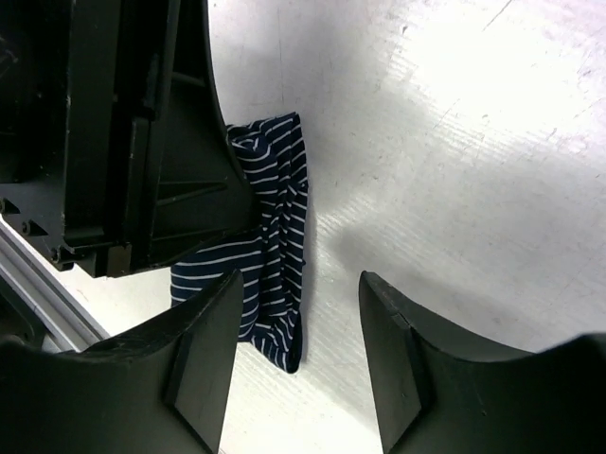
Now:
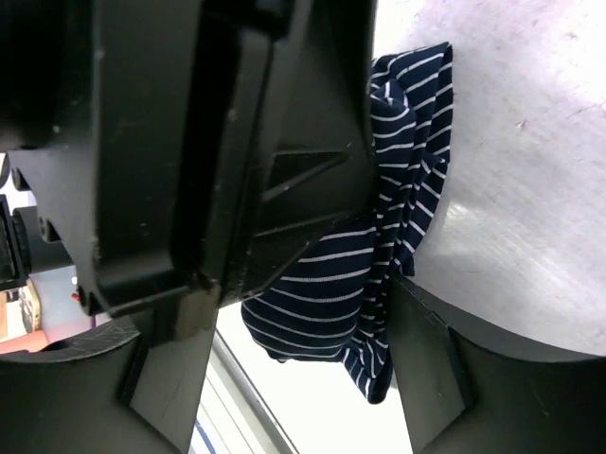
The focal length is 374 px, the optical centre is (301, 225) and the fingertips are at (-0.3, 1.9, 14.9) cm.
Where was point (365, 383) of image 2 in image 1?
[281, 358]
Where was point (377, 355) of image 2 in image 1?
[287, 333]
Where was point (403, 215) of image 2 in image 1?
[281, 223]
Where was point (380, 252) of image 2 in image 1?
[270, 254]
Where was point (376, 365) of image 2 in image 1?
[287, 341]
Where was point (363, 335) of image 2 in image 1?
[270, 318]
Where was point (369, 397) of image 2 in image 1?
[287, 369]
